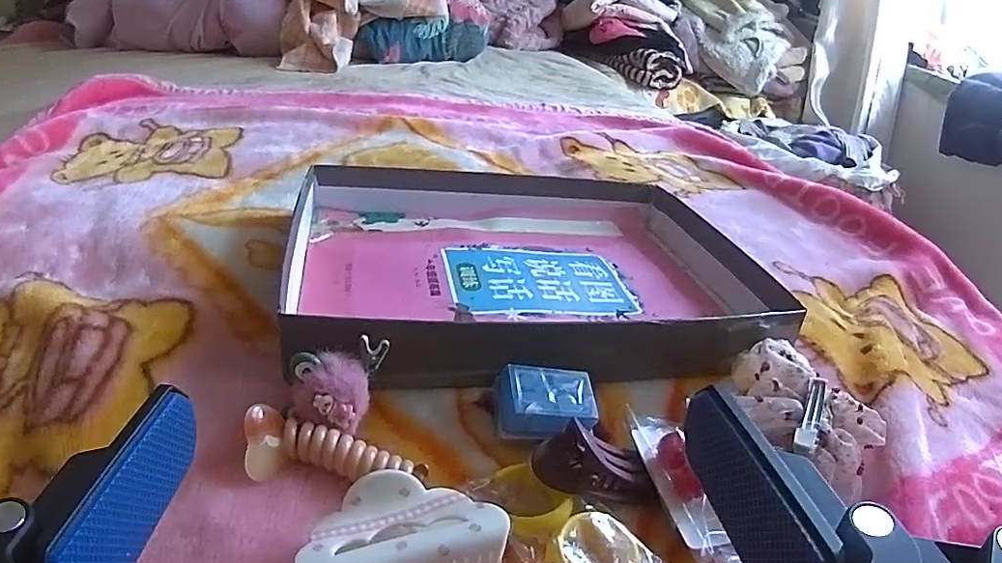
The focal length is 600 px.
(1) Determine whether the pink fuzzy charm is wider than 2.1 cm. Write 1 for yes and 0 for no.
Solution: 1
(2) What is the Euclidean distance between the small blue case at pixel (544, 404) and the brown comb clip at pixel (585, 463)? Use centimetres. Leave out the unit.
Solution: 4.0
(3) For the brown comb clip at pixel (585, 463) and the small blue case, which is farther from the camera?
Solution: small blue case
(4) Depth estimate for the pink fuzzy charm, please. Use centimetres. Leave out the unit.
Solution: 23.8
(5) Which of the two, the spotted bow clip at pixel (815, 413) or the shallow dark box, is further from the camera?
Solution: shallow dark box
